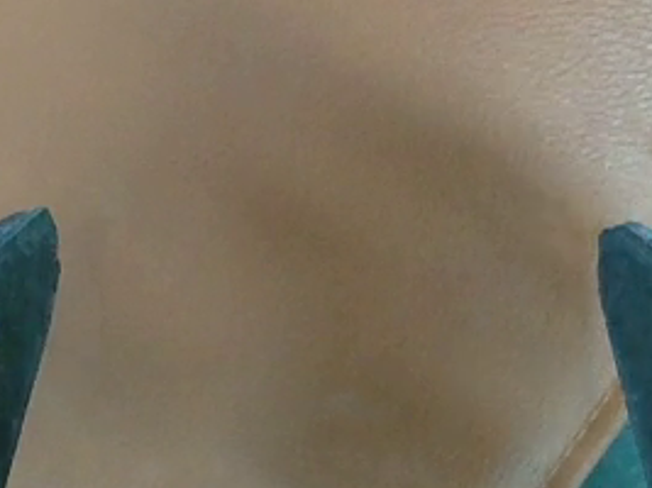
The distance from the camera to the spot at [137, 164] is 19.1 centimeters.
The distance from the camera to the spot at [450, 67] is 17.3 centimeters.
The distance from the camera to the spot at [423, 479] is 18.2 centimeters.
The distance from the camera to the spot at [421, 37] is 17.4 centimeters.
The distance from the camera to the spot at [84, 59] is 19.2 centimeters.
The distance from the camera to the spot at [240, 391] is 19.0 centimeters.
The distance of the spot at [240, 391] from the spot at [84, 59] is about 7.3 centimeters.
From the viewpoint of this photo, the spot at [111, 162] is 19.2 centimeters away.
